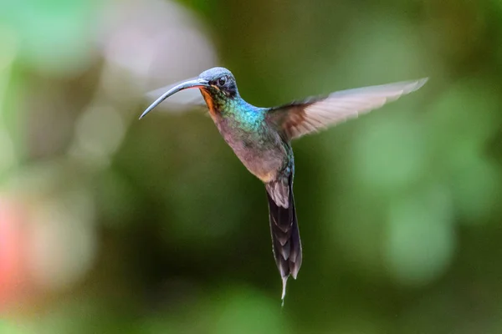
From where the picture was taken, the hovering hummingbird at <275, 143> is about 36 cm away.
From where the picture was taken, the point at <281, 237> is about 37 cm away.
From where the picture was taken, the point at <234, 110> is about 33 cm away.
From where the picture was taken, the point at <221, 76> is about 31 cm away.
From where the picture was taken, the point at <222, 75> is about 31 cm away.
